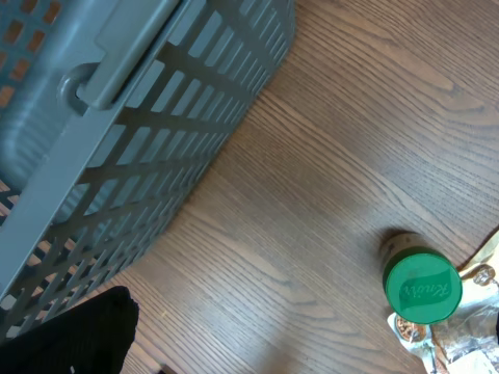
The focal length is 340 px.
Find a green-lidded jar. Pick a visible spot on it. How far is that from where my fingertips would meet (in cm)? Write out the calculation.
Where the fingertips would meet: at (297, 307), depth ≈ 9.5 cm
Green-lidded jar: at (420, 275), depth ≈ 30.0 cm
Forward = object depth - fingertip depth = 30.0 - 9.5 = 20.5 cm
Right of the fingertips ≈ 10.8 cm
Down from the fingertips ≈ 4.4 cm
Straight-line distance = √(forward² + right² + down²) = √(20.5² + 10.8² + 4.4²) = 23.6 cm
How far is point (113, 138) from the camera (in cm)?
16.0
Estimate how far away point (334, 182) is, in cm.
38.7
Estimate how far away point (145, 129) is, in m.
0.18
